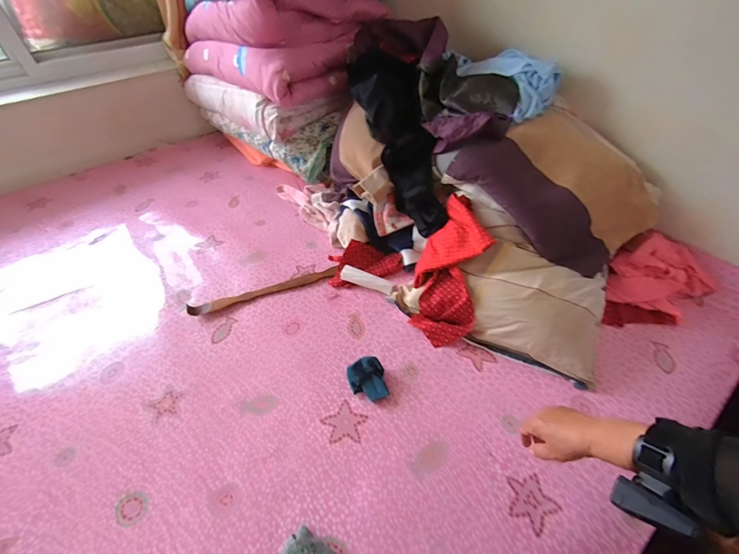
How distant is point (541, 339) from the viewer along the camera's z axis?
66.8cm

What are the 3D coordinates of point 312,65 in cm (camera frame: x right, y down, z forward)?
(-16.7, -61.3, 99.5)

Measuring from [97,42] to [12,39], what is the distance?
25.5 centimetres

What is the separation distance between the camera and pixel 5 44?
43.87 inches

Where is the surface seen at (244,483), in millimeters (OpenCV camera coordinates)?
(-208, 344, 569)

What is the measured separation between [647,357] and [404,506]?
581 millimetres

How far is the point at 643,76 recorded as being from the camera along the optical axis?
0.84 metres

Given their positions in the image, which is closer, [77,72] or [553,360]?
[553,360]

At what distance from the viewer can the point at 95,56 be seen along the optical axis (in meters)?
1.31

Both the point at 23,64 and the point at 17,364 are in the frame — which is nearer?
the point at 17,364

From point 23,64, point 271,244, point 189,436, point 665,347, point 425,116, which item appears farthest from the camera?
point 23,64

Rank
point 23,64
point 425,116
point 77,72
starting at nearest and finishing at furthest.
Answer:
point 425,116 < point 23,64 < point 77,72

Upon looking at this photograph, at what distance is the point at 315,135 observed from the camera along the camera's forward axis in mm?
1096

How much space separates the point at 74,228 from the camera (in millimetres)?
1074

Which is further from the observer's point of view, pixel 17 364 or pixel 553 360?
pixel 17 364

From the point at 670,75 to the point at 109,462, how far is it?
142.7 cm

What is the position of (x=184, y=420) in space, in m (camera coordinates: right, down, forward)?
(-0.349, 0.271, 0.647)

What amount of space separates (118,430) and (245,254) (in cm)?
49.7

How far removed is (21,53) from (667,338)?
2054mm

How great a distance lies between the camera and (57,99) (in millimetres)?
1318

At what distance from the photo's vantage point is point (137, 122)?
148.3 cm

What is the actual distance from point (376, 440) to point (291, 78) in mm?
953

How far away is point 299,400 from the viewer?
667mm
